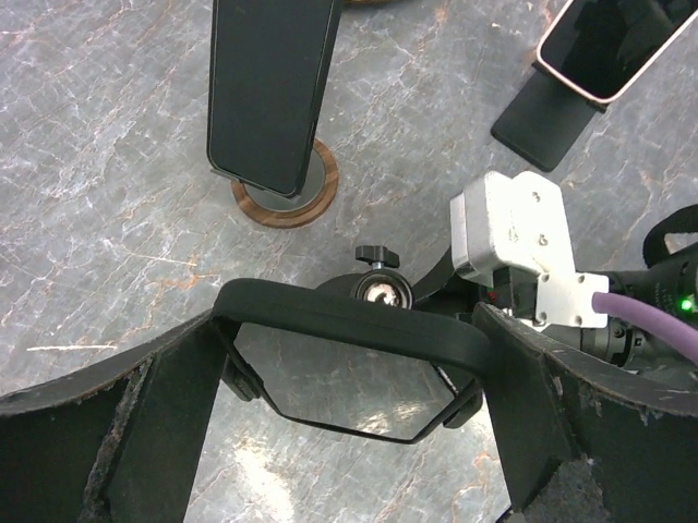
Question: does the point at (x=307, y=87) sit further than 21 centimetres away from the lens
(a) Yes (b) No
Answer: a

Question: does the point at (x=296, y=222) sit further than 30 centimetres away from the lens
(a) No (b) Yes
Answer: b

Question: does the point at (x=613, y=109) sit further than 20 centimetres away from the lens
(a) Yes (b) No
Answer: a

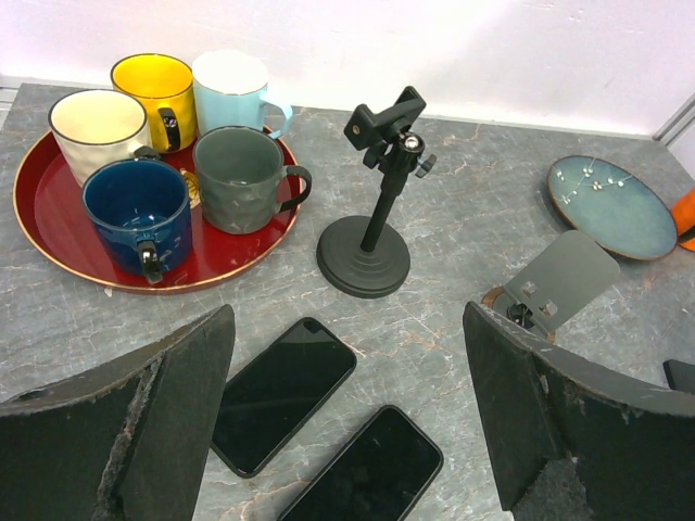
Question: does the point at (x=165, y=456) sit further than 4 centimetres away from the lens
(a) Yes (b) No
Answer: a

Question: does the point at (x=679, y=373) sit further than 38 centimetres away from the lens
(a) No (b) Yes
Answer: b

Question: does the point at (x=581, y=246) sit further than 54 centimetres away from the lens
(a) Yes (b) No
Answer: b

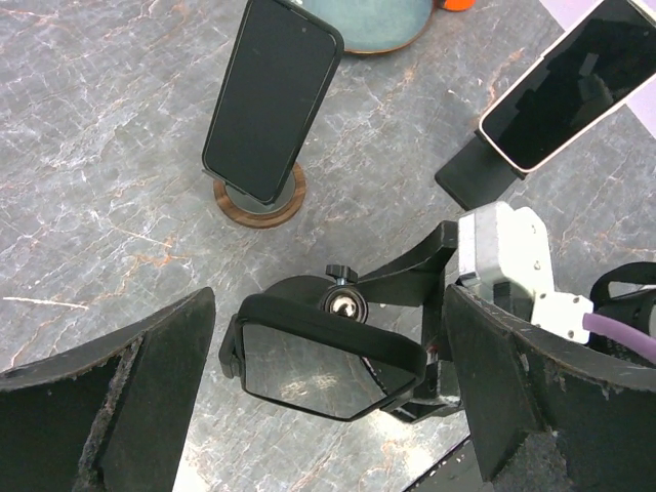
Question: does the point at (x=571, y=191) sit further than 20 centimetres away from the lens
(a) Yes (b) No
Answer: a

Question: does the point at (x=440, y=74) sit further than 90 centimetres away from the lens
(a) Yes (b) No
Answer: b

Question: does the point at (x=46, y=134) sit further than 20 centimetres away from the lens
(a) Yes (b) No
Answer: a

